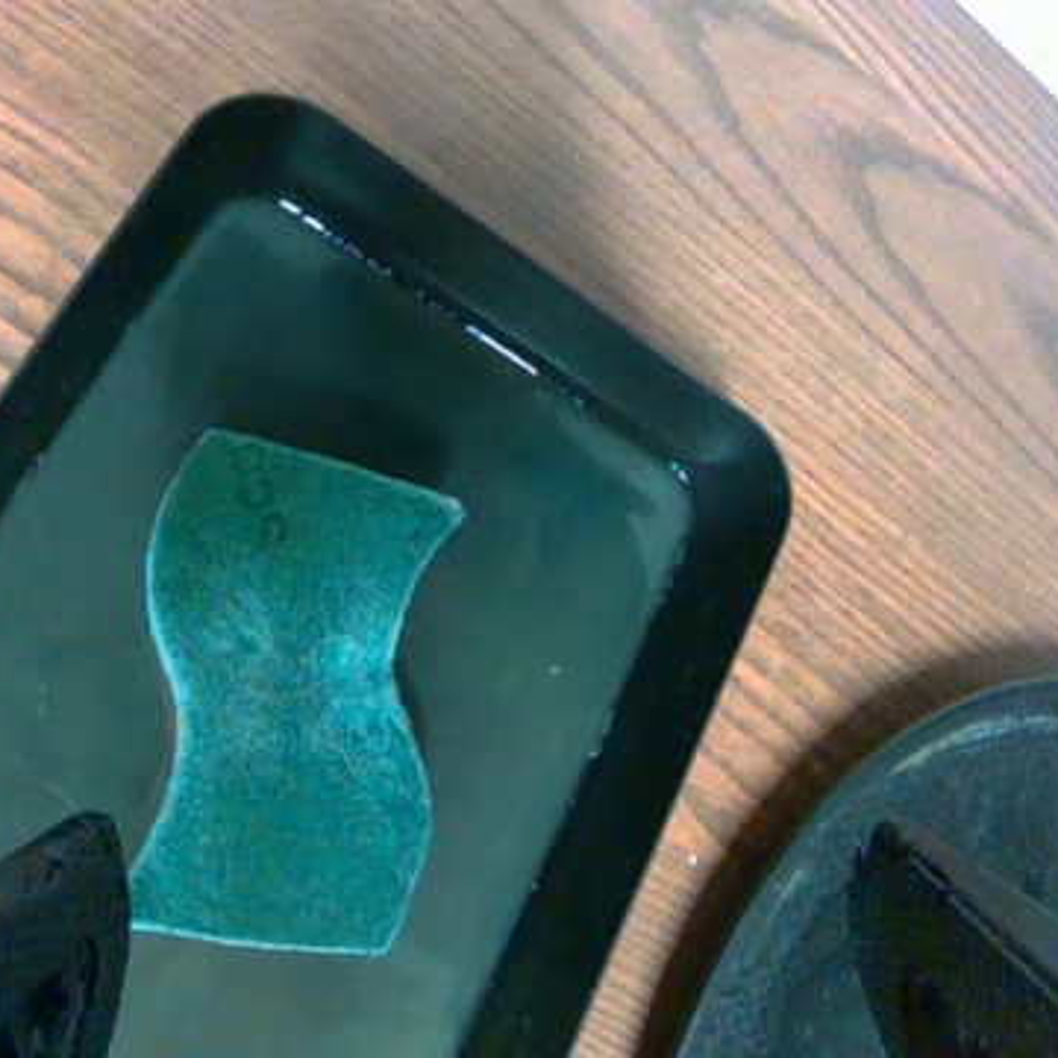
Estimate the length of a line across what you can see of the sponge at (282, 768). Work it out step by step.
Actual size ≈ 11.3 cm
Edges: (266, 947), (311, 456)
Apparent size = √((311 - 266)² + (947 - 456)²) = 493 px
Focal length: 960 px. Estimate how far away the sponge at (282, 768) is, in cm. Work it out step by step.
Depth = focal length · actual size / apparent size = 960 · 11.3 / 493 = 22.0 cm
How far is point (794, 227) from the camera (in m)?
0.335
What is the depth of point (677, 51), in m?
0.325
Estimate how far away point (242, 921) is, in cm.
21.3
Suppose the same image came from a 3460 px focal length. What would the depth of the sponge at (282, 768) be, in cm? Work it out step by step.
Depth = focal length · actual size / apparent size = 3460 · 11.3 / 493 = 79.3 cm
